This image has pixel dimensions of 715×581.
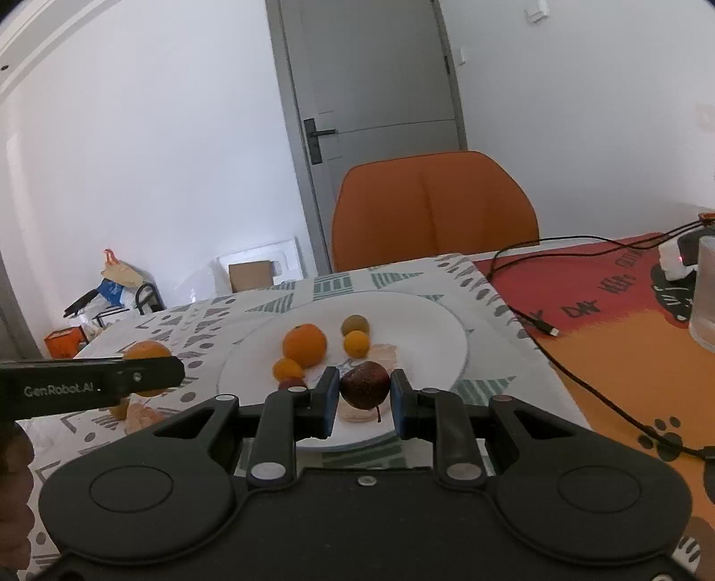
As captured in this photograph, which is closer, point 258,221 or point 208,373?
point 208,373

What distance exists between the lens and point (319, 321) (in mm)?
338

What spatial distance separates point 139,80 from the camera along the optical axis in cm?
123.4

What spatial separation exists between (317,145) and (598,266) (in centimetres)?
142.5

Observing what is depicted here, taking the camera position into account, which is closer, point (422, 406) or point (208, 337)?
point (422, 406)

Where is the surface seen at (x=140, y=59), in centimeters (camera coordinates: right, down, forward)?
(-127.8, -133.4, 117.9)

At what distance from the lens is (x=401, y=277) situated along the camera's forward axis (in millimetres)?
467

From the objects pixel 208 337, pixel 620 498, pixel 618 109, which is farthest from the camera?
pixel 618 109

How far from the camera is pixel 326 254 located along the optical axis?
1723 mm

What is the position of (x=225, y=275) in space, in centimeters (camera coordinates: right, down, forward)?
(-76.0, -10.8, 168.0)

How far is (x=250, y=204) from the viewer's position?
1603 mm

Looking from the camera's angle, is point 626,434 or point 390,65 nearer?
point 626,434

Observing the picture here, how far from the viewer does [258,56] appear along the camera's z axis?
1291mm

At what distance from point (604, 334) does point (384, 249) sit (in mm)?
509

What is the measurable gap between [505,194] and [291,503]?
2.535ft

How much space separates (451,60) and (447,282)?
1532mm

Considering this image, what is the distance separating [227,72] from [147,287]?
1263 millimetres

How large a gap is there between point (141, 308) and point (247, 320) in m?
1.578

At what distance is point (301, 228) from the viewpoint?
167.8cm

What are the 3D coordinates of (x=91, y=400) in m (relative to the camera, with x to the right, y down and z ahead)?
(-0.108, 0.041, 0.093)

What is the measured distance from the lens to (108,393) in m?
0.098

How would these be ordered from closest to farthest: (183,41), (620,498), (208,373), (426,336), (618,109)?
(620,498), (426,336), (208,373), (618,109), (183,41)

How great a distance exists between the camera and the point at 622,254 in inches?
16.58
